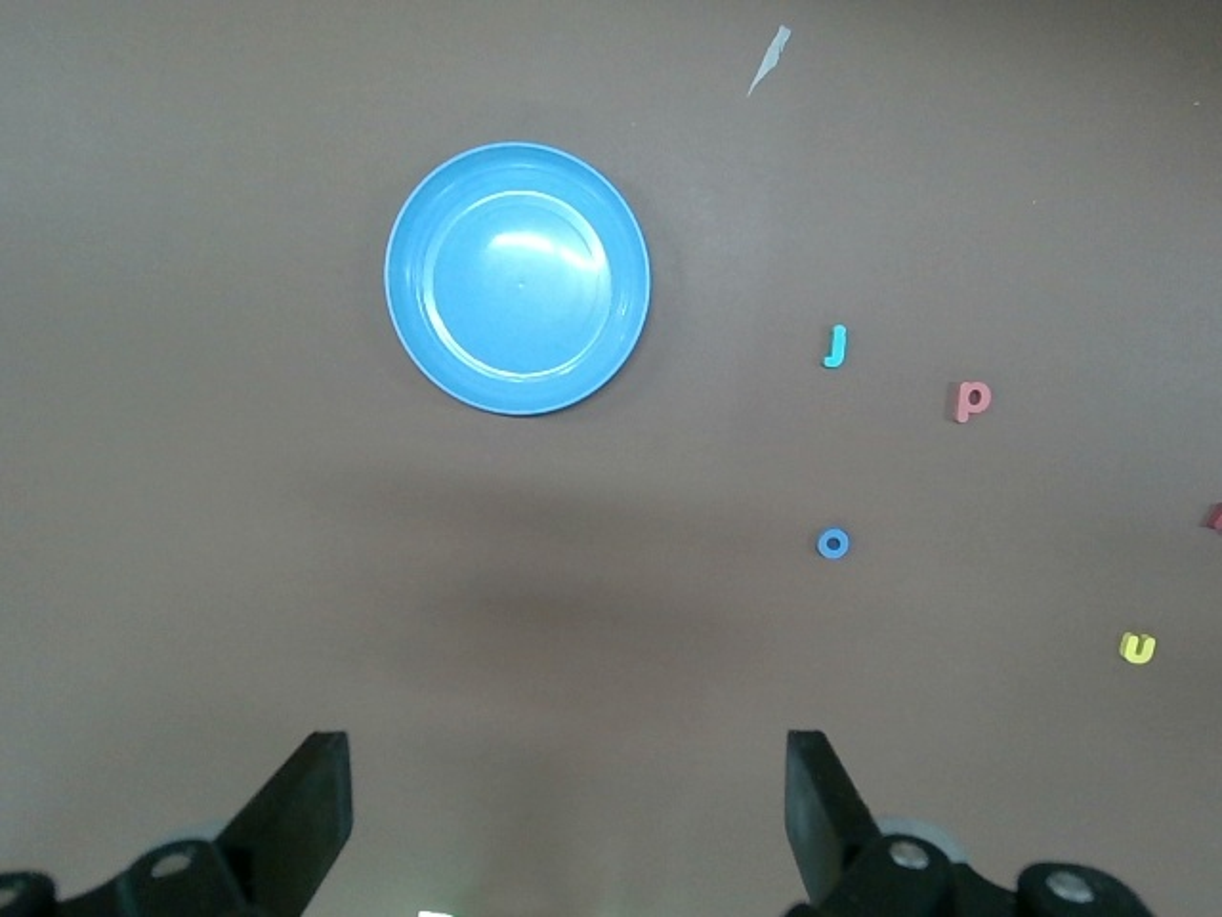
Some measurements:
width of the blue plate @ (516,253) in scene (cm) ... 20
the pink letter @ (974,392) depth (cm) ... 59
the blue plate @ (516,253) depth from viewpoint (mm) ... 565
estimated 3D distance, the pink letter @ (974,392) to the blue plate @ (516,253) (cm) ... 38
